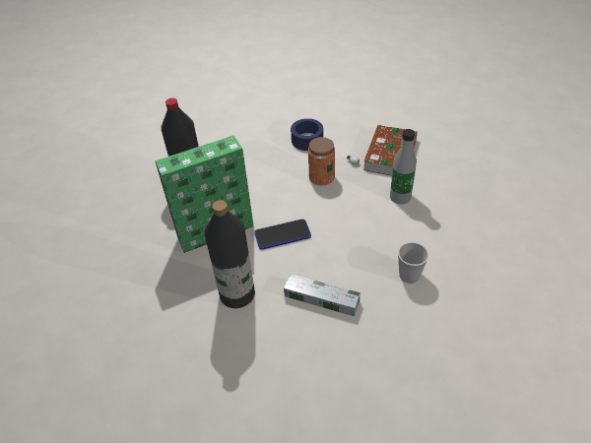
State how much farther from the camera the book at pixel (384,150) is than point (221,258). Round it. Tell me briefly.
Just about 0.5 meters.
What's the depth to the box at pixel (322,294)? Round it. Tell me briefly.
I'd say 1.3 meters.
How far is the book at pixel (384,150) from point (138,182)? Round it. Tell me briefly.
That's roughly 0.7 meters.
how far behind point (154,194), depth-wise, is point (272,95)? Round it. Tell me briefly.
Approximately 0.3 meters.
What is the distance between the camera and point (138,182)? Round it. Tell me briefly.
1.7 meters, roughly.
If you measured straight from the box at pixel (322,294) to point (312,182) with a ruler, what would you get? Round it. Tell me briefly.
The distance is about 0.4 meters.
